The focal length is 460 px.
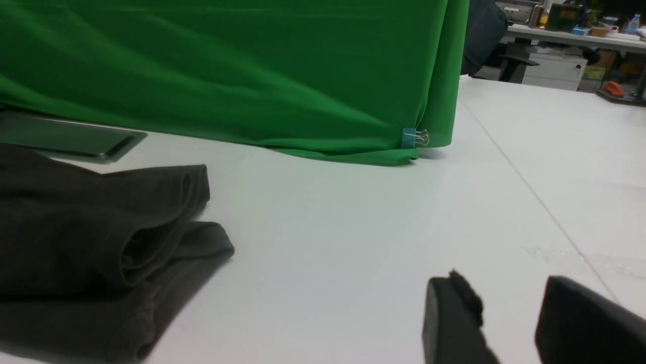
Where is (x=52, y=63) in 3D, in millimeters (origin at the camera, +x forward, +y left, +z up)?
(625, 367, 170)

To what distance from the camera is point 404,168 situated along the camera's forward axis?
25.00 inches

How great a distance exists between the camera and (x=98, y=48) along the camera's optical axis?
2.034ft

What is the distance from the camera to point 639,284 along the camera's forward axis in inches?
18.29

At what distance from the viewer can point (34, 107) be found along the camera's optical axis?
650 mm

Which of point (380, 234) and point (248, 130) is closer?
point (380, 234)

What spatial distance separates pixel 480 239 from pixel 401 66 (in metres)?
0.263

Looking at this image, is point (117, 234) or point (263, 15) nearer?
point (117, 234)

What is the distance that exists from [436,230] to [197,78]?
1.281 feet

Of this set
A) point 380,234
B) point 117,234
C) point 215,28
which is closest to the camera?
point 117,234

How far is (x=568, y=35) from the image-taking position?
276.7cm

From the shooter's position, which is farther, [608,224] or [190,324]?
[608,224]

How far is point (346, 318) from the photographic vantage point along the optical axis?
0.361 metres

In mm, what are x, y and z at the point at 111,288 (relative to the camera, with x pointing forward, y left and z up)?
(321, 147, -69)

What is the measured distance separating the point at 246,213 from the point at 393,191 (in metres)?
0.193

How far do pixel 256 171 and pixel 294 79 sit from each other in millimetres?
167

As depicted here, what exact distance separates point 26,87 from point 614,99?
1.275 metres

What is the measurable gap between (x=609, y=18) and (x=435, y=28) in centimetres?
332.3

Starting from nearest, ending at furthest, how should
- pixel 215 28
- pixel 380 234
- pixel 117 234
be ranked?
pixel 117 234 → pixel 380 234 → pixel 215 28

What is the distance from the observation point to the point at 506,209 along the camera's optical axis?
570mm

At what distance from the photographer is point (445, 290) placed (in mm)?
109

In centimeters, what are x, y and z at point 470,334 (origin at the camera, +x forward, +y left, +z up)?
(9.0, -2.9, -2.8)

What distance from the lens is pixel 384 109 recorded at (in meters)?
0.656
